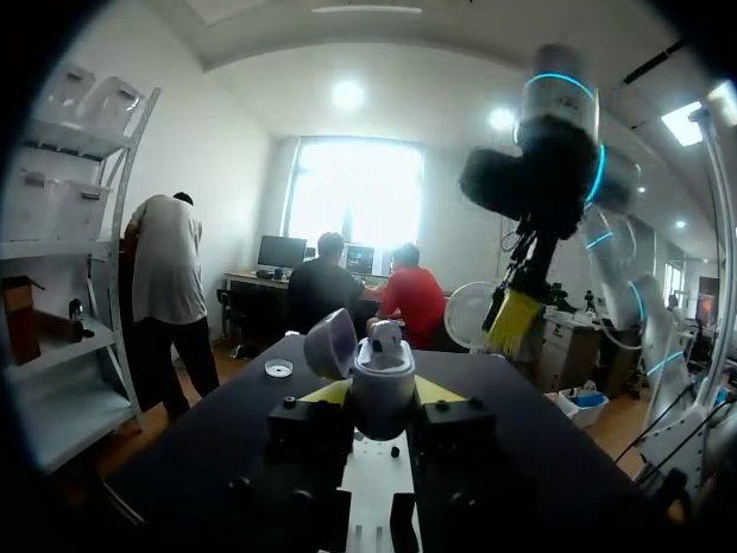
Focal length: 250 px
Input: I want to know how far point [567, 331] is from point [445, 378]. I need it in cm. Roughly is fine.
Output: 145 centimetres.
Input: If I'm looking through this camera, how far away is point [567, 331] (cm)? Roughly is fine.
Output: 132 centimetres.
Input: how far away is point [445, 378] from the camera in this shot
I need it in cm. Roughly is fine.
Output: 53 centimetres.
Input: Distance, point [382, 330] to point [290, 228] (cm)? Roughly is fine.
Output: 313 centimetres.
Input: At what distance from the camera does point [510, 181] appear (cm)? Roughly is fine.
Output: 18 centimetres.
